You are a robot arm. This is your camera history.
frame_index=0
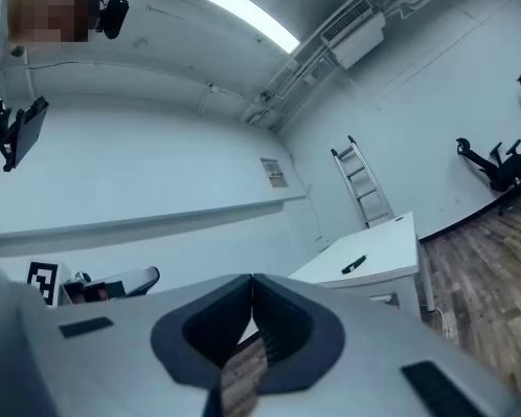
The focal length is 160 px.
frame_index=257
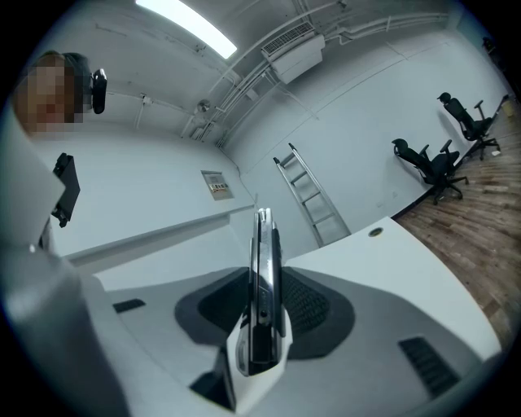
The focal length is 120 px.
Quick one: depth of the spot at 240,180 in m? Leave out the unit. 2.45
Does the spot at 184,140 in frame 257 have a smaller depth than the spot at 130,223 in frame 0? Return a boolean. false
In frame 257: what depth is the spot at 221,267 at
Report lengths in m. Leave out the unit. 1.36
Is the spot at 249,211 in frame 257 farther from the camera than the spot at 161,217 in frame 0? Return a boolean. true
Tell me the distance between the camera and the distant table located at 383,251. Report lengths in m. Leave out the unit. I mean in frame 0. 0.55
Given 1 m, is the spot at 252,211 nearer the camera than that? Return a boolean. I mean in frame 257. false
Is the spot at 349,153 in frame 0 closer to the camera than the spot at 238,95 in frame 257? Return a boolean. false
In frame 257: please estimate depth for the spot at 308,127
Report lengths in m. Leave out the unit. 1.78
